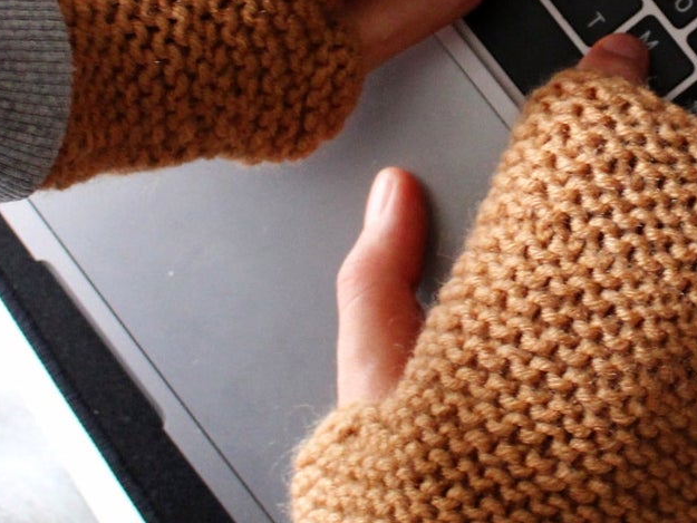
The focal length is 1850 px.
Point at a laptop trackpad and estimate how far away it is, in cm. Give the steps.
Location: (273, 254)
Opposite edges: (151, 361), (473, 87)
Size in the image = √((473 - 151)² + (361 - 87)²) = 423 px
Physical size ≈ 10.2 cm
Distance = focal length × physical size / size in the image = 1850 × 10.2 / 423 = 44.6 cm
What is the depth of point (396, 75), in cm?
44.1
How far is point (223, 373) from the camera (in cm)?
44.6
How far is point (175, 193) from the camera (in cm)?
44.5
